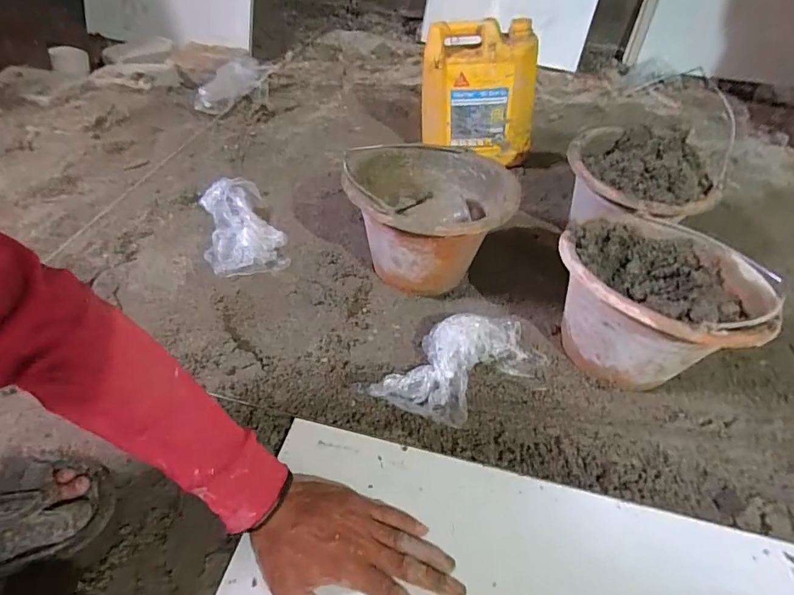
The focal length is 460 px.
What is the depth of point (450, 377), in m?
0.588
